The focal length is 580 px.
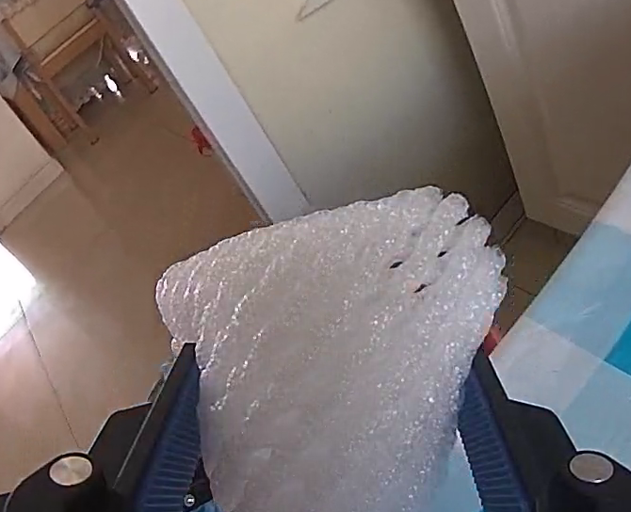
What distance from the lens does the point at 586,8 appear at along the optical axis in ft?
1.62

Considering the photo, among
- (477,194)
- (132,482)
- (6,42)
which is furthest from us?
(6,42)

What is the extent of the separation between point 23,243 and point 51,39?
0.85 meters

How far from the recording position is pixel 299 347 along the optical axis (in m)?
0.12

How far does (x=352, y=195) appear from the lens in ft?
2.54

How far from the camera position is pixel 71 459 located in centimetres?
8.1

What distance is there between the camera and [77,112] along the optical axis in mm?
2484

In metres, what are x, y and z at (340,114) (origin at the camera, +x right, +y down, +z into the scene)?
(0.031, -0.178, 0.715)

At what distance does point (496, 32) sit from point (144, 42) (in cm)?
39.6

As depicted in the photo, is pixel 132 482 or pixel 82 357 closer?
pixel 132 482

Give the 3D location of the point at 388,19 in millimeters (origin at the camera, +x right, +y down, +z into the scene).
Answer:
(93, -303, 698)

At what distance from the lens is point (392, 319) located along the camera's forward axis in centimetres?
12.1

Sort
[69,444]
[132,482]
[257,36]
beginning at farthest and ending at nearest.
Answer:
1. [69,444]
2. [257,36]
3. [132,482]

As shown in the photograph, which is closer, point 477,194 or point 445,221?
point 445,221

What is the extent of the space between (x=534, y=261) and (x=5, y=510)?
37.59 inches

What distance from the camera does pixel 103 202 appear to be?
1934mm

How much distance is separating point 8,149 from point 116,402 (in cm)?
153.7

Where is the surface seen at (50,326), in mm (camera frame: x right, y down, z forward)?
(-767, 213, 1555)

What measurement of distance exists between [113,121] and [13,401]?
4.742ft

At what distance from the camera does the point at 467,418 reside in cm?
11.1

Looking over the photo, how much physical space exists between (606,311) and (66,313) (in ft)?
5.25

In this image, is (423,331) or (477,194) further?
(477,194)

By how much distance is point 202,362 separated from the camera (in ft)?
0.41
